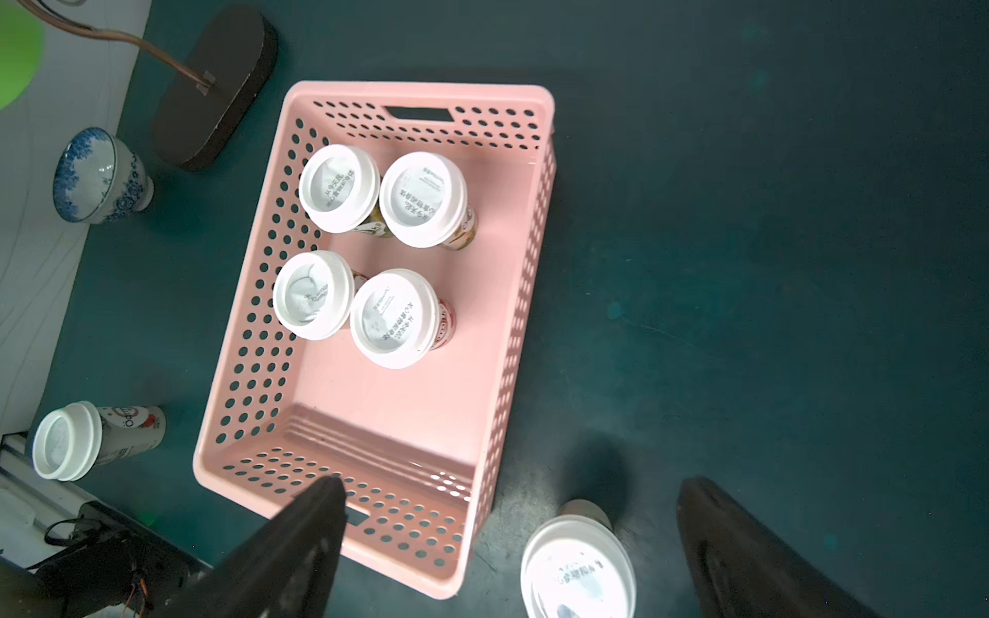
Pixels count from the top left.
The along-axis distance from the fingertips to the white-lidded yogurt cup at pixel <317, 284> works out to 21.0 centimetres.
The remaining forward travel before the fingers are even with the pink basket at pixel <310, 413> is 21.6 centimetres.
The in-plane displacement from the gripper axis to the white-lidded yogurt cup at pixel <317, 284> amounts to 16.2 centimetres to the left and 3.2 centimetres down.
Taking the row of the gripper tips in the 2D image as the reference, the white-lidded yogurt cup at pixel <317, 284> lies above it.
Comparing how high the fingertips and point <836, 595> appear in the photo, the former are higher.
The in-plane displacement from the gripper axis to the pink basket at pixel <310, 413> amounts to 20.6 centimetres to the left and 17.4 centimetres down.
